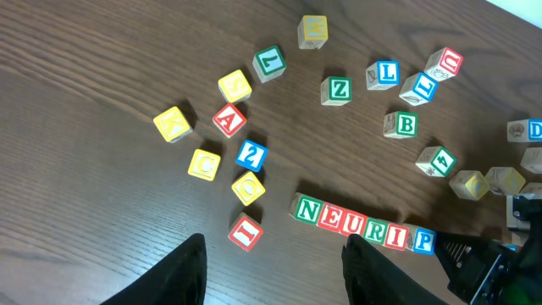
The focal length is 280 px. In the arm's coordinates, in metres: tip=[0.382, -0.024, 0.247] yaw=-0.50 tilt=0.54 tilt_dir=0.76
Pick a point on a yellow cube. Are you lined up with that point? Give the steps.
Yellow cube: at (247, 187)
Spot straight below the gripper: (235, 193)
Offset right in the picture ≈ 0.014 m
Offset up in the picture ≈ 0.006 m
Picture right, in the arm's axes = (cos(yaw), sin(yaw)) = (cos(-0.50), sin(-0.50)) = (0.878, -0.479)
Picture up, in the arm's axes = (-sin(yaw), cos(yaw)) = (0.479, 0.878)
Move = offset right * picture right + offset up * picture up = 0.014 * (0.878, -0.479) + 0.006 * (0.479, 0.878) = (0.015, -0.001) m
New position = tip + move = (0.382, -0.024) + (0.015, -0.001) = (0.397, -0.025) m
Distance to move = sqrt(0.015^2 + (-0.001)^2) = 0.015 m
Lined up (within 0.02 m)? 0.015 < 0.02, so yes
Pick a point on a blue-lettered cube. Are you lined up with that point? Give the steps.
Blue-lettered cube: at (383, 74)
Spot straight below the gripper: (235, 193)
Offset right in the picture ≈ 0.183 m
Offset up in the picture ≈ 0.150 m
Picture right, in the arm's axes = (cos(yaw), sin(yaw)) = (cos(-0.50), sin(-0.50)) = (0.878, -0.479)
Picture up, in the arm's axes = (-sin(yaw), cos(yaw)) = (0.479, 0.878)
Move = offset right * picture right + offset up * picture up = 0.183 * (0.878, -0.479) + 0.150 * (0.479, 0.878) = (0.233, 0.044) m
New position = tip + move = (0.382, -0.024) + (0.233, 0.044) = (0.615, 0.020) m
Distance to move = sqrt(0.233^2 + 0.044^2) = 0.237 m
Lined up (within 0.02 m)? 0.237 >= 0.02, so no
